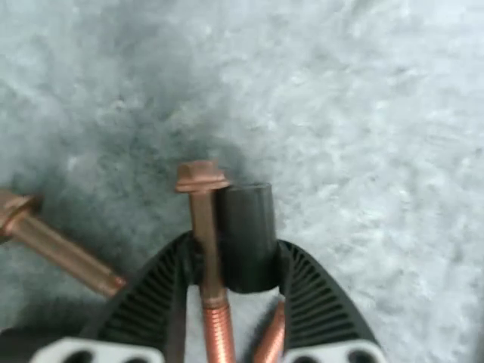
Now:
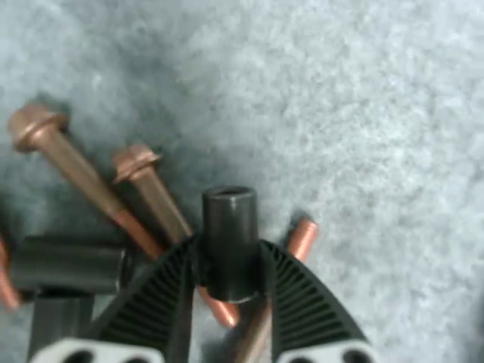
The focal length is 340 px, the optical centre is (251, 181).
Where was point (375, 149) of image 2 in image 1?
[356, 230]
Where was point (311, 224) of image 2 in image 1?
hidden
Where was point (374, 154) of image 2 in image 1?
[355, 235]
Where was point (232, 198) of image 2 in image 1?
moved
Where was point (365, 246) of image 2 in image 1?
hidden
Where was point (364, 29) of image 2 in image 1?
[346, 107]
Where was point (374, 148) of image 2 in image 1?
[355, 229]
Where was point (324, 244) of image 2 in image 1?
hidden
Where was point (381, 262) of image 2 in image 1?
hidden
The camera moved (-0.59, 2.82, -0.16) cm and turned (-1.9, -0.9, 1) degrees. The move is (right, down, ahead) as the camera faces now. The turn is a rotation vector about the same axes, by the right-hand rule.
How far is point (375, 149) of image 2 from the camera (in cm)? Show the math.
In image 1: (356, 230)
Lens distortion: small
Without the rotation = (356, 230) rotated by (1.9, 0.9, -1) degrees = (362, 217)
Disparity in y = 217 - 149 = 68 px
Pixels from centre = 217 - 181 = 36 px
Depth = (focal length · move down - pixels from centre · move ahead) / disparity = (340 · 2.82 - 36 · (-0.16)) / 68 = (958.8 - (-5.76)) / 68 = 964.56 / 68 = 14.2 cm
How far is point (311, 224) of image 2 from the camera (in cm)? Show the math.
In image 1: hidden, so can't triangulate
Estimated depth ≈ 13.0 cm
